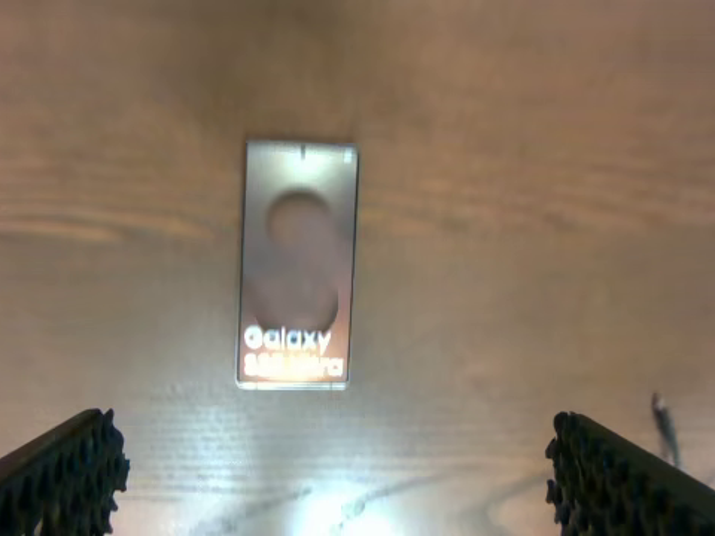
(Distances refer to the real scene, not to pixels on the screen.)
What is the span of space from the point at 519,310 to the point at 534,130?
5.32 inches

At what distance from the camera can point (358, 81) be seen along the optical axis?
1.103 ft

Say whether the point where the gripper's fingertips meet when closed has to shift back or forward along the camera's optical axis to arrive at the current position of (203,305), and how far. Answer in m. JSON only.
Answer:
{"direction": "forward", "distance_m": 0.227}

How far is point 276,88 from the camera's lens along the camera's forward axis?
0.326 metres

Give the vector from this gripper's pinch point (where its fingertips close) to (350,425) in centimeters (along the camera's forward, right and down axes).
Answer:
(25.1, -0.2, 7.9)

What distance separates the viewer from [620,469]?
7.5cm

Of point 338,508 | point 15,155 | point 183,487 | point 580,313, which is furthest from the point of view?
point 580,313

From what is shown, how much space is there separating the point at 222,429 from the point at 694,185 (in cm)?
41.0

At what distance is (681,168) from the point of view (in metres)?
0.390

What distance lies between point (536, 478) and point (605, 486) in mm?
339

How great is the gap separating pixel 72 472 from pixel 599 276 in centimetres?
38.4

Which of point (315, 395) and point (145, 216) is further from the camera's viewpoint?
point (315, 395)

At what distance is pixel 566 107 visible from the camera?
368mm

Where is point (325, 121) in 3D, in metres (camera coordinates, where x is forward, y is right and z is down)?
(0.333, -0.022, -0.101)

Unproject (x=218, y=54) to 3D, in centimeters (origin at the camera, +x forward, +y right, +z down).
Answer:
(31.7, -9.3, -14.2)

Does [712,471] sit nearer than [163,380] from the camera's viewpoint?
No

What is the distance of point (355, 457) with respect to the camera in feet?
1.142

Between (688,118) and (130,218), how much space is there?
1.406ft

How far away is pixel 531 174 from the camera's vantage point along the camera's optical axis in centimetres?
36.5

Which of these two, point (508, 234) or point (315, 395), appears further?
point (508, 234)

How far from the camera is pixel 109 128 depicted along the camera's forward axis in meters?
0.306

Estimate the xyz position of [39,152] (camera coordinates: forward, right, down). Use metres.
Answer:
(0.299, -0.201, -0.073)

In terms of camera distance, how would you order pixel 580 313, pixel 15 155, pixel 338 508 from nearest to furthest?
pixel 15 155 → pixel 338 508 → pixel 580 313

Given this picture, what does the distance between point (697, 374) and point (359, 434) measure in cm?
28.6

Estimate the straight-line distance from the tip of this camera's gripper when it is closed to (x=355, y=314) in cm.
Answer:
24.8

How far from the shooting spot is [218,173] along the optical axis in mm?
321

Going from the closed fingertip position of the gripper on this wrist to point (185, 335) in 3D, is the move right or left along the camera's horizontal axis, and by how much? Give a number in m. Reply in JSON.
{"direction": "left", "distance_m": 0.112}
